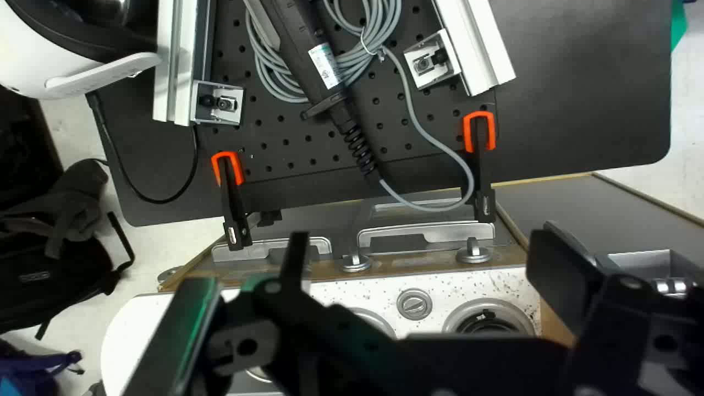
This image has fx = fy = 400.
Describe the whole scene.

The camera looks down past black gripper parts at a dark work surface with a perforated panel, a coiled grey cable, metal rails and two black clamps with orange ends. Below it are metal handles or latches and a speckled white surface with round metal fittings. A black bag lies on the pale floor to the left, and part of a white rounded device is in the top left corner.

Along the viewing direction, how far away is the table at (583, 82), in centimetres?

approximately 38 centimetres

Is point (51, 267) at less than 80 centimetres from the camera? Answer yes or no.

no

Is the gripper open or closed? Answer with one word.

Open

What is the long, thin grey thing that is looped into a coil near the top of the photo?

A coiled cable

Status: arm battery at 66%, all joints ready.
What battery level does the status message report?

66%

